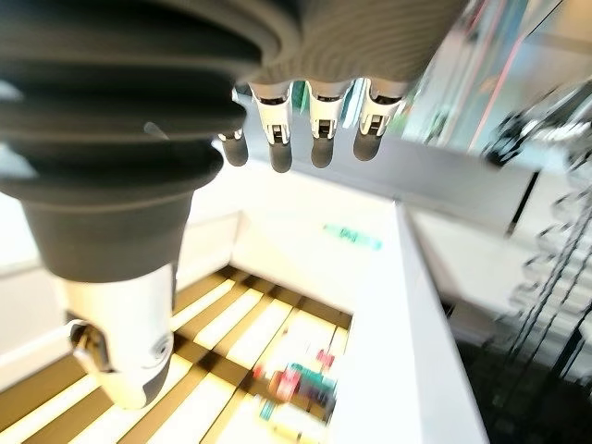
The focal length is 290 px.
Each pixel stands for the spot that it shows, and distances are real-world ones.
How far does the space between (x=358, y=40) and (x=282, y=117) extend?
0.085 metres

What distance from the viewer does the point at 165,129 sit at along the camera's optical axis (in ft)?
0.180

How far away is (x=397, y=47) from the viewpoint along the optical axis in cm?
7.2

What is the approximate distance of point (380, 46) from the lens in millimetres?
72

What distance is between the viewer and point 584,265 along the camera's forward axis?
0.377 m

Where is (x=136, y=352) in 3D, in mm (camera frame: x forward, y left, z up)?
(72, 36, -29)

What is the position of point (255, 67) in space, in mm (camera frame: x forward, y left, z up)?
(61, 5, 35)

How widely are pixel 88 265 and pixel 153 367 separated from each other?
34 mm

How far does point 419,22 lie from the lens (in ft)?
0.216

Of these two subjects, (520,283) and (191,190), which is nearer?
(191,190)

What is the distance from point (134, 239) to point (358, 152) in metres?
0.139

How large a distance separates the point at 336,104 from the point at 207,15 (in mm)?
108

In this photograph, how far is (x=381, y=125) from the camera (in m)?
0.145

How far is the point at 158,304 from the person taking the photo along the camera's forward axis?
7.2 cm

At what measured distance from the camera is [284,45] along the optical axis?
65 millimetres

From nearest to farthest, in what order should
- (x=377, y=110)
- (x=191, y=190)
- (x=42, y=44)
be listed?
(x=42, y=44), (x=191, y=190), (x=377, y=110)

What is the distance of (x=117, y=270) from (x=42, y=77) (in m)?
0.036

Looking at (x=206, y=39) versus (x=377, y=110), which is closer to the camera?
(x=206, y=39)

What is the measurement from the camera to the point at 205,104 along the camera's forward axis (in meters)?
0.059

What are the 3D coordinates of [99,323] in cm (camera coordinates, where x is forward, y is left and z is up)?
(6.6, 4.1, -1.9)

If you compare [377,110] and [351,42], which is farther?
[377,110]

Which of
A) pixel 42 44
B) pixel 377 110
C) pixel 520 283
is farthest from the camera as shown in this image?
pixel 520 283

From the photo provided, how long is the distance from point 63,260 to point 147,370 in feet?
0.119
